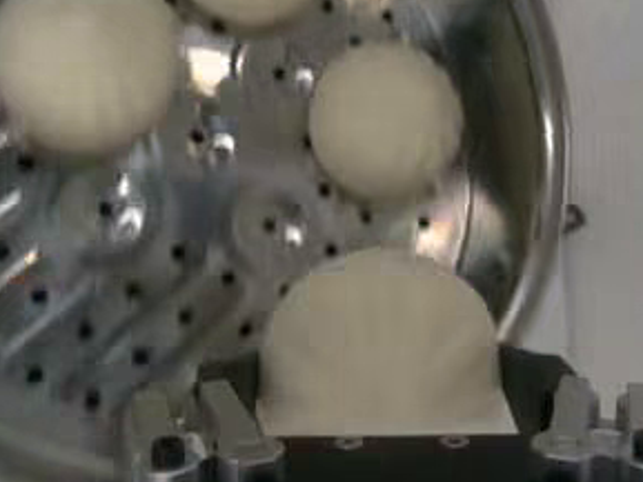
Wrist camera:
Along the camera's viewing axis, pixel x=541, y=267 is 0.30 m out.
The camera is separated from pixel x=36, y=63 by 0.27 m.
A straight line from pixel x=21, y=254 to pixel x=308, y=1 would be 0.17 m long.
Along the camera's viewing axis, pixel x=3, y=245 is 0.30 m out.
